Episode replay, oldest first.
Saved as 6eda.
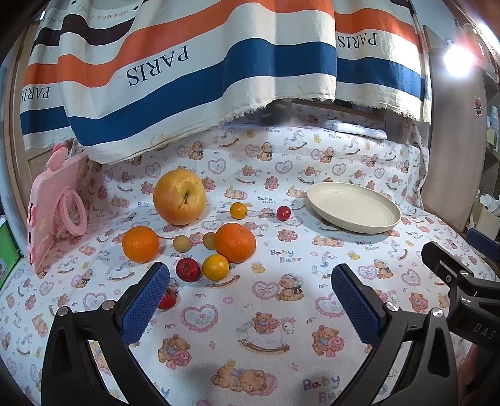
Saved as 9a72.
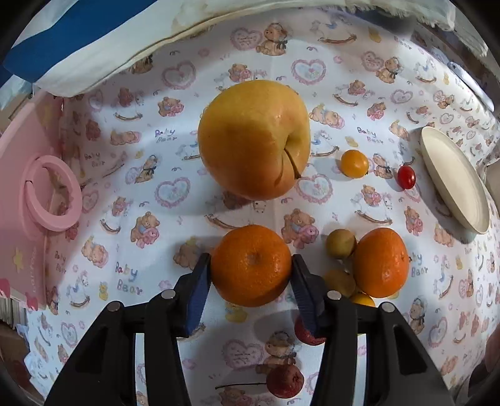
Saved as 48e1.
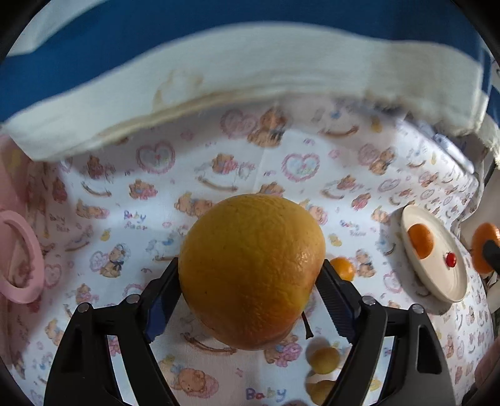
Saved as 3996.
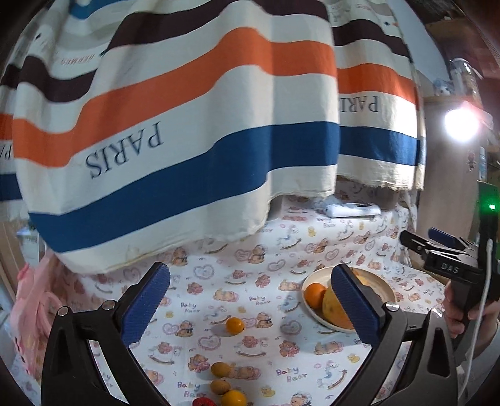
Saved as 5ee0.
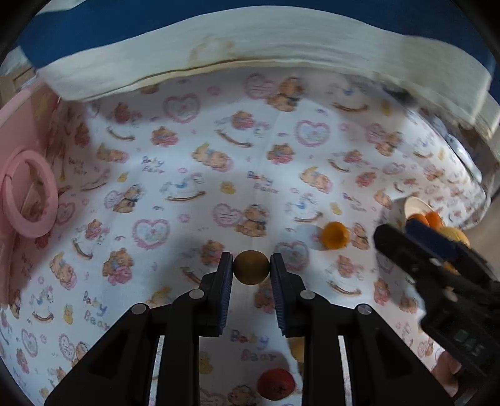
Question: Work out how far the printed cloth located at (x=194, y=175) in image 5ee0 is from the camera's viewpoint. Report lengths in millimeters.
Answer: 204 mm

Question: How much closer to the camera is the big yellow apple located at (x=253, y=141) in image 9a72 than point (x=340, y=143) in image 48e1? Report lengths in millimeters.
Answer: 57 mm

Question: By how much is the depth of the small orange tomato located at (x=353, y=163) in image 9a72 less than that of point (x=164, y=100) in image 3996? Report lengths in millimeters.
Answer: 57 mm

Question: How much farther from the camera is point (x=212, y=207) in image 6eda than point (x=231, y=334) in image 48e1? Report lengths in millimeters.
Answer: 282 mm

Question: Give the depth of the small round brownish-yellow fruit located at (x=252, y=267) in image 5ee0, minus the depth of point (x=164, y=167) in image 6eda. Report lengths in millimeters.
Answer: -234 mm

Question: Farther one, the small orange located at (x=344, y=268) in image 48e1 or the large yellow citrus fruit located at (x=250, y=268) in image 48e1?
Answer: the small orange

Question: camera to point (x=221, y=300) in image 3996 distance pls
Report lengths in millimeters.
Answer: 332 mm

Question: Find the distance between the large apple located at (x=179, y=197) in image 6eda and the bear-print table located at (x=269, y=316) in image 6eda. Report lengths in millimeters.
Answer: 194 mm

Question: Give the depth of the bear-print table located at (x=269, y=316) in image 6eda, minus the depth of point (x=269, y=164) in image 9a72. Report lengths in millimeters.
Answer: 53 mm

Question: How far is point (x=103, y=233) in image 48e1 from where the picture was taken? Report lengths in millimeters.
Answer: 167 mm

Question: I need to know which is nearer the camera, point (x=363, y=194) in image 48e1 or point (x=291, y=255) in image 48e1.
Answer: point (x=291, y=255) in image 48e1

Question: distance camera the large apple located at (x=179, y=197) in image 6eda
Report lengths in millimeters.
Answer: 259 mm

